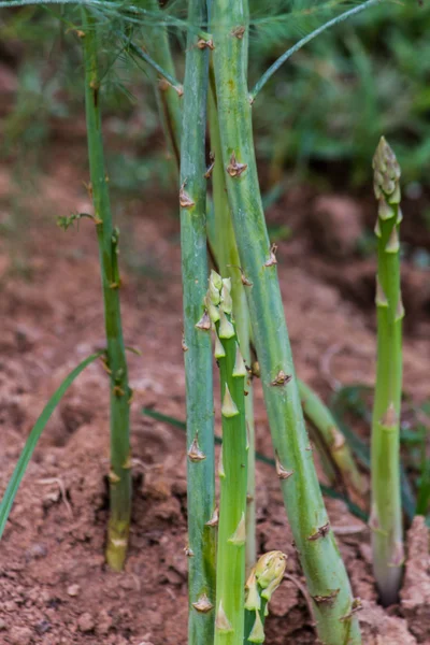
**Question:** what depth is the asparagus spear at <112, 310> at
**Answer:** 576 mm

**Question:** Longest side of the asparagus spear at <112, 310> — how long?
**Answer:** 270 mm

